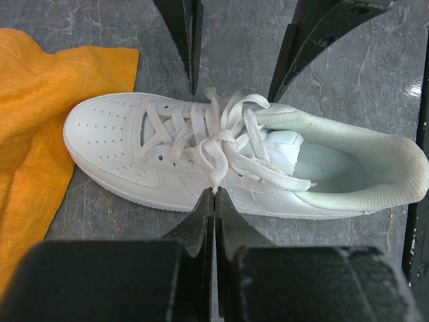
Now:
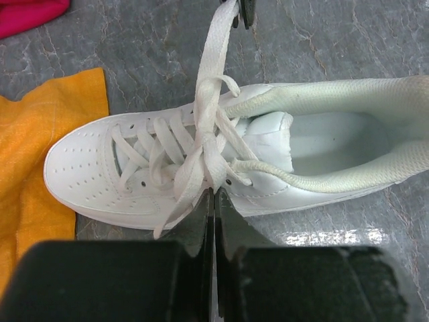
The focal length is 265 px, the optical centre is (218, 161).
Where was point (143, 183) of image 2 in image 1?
[160, 157]
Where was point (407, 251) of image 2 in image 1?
hidden
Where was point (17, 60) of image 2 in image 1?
[61, 18]
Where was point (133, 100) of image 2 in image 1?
[158, 87]
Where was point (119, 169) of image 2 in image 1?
[142, 139]
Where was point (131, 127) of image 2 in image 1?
[166, 107]
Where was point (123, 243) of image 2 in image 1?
on the gripper
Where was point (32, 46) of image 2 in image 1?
[80, 11]
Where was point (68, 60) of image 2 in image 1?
[110, 34]
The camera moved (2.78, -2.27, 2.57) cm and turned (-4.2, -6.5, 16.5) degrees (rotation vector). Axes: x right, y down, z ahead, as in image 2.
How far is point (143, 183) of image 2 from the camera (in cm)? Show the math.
In image 1: (160, 157)
Lens distortion: small
With the camera's turn undone = (160, 157) rotated by (4.2, 6.5, -16.5) degrees = (189, 150)
Parallax in x = 189 - 143 = 46 px
Pixels from centre = 189 - 218 = -29 px
Depth = (focal length × move right - pixels from centre × move ahead) / parallax = (265 × 2.78 - (-29) × 2.57) / 46 = (736.7 - (-74.53)) / 46 = 811.23 / 46 = 17.6 cm
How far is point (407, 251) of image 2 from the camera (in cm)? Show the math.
In image 1: hidden, so can't triangulate
Depth ≈ 22.4 cm
